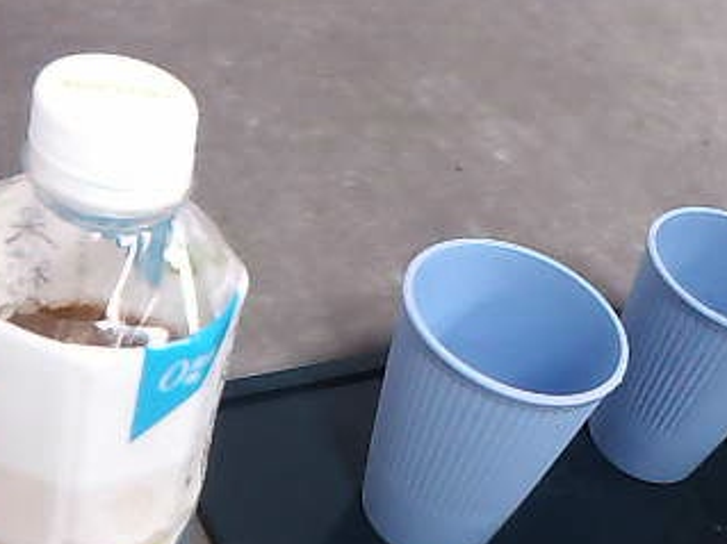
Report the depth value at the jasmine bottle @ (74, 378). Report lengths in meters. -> 0.214
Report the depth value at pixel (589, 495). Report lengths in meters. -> 0.441
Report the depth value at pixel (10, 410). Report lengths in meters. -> 0.223
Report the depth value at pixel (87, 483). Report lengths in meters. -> 0.235
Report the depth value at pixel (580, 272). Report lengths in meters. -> 0.580
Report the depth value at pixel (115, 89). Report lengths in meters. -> 0.208
